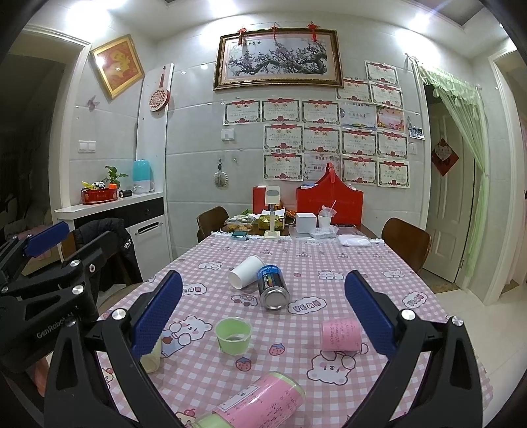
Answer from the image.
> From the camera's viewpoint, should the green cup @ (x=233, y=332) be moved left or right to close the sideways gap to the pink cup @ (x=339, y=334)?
right
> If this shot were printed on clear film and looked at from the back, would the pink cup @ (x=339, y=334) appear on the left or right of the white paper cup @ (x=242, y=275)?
left
